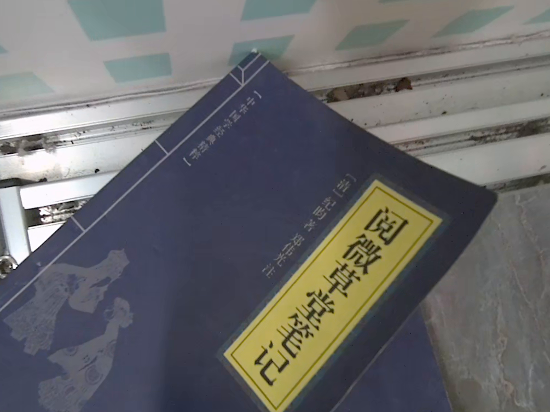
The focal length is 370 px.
In the photo, is the navy floor book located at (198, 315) right or left of the yellow label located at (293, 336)?
left

At a 1 centimeter opening, is the yellow label too wide for the gripper fingers?
yep

